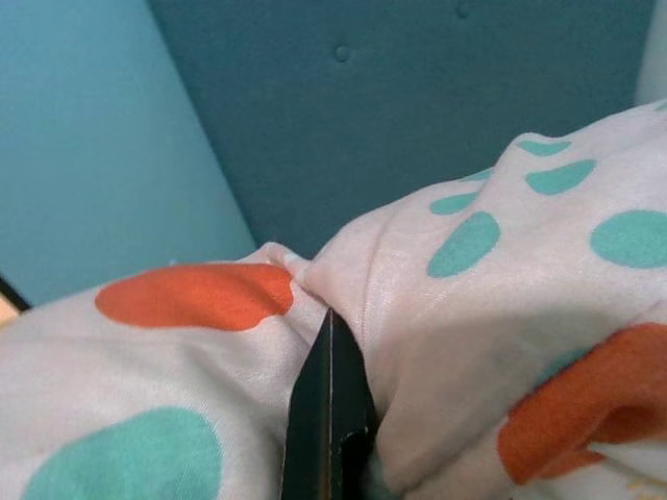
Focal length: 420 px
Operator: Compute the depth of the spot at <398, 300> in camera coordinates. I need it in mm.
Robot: approx. 85 mm
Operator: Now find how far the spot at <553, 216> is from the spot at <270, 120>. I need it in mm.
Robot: approx. 592 mm
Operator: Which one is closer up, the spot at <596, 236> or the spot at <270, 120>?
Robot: the spot at <596, 236>
